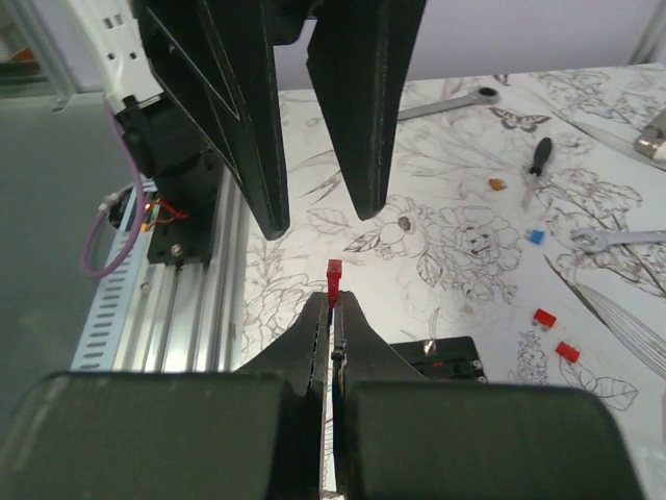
From pixel (516, 291), how far is pixel (383, 224)?
A: 720mm
B: 164mm
C: 343mm
-> B
Pixel (205, 386) vs pixel (599, 381), which is nearer the lens?
A: pixel (205, 386)
B: pixel (599, 381)
-> A
between pixel (37, 352) and pixel (373, 142) which is further from camera
A: pixel (37, 352)
B: pixel (373, 142)
-> A
Give the 3D distance separating pixel (202, 158) and pixel (37, 352).
A: 131mm
B: 279mm
-> B
How far into the scene is pixel (202, 158), counting from the camera?
A: 1129mm
B: 242mm
C: 112mm
D: 523mm
-> D
depth from camera for pixel (516, 291)
A: 257mm
B: 422mm
C: 1139mm
D: 693mm
-> B
Say the depth of pixel (383, 224).
A: 487mm
B: 951mm
C: 250mm
D: 128mm
-> A
